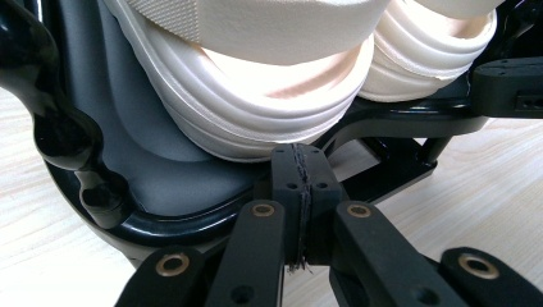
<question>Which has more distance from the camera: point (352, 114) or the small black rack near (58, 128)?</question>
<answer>Point (352, 114).</answer>
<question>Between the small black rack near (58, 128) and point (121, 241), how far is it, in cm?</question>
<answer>5.3 cm.</answer>
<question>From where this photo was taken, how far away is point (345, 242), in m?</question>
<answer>0.068 m.</answer>
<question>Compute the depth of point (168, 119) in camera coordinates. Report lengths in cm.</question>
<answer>12.6 cm.</answer>
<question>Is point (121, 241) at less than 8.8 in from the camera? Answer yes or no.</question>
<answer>Yes.</answer>
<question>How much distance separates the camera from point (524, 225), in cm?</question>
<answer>24.0 cm.</answer>
